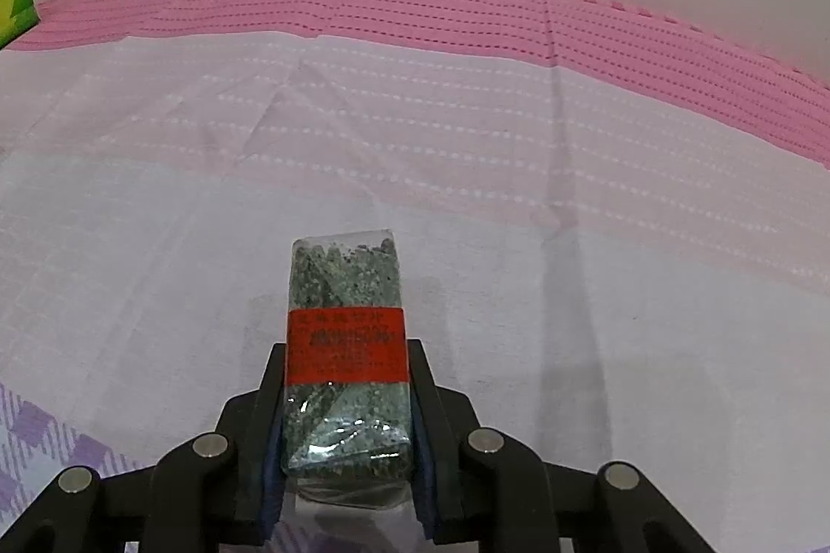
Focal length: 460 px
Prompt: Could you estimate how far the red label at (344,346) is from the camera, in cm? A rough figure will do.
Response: 10 centimeters.

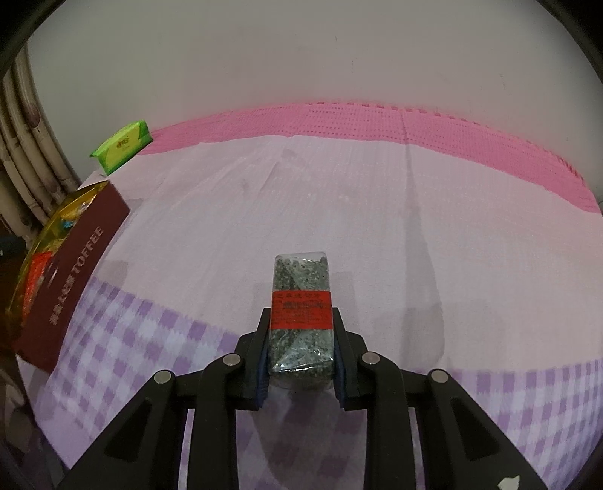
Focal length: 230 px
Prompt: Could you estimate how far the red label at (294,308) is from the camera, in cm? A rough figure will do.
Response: 10 centimeters.

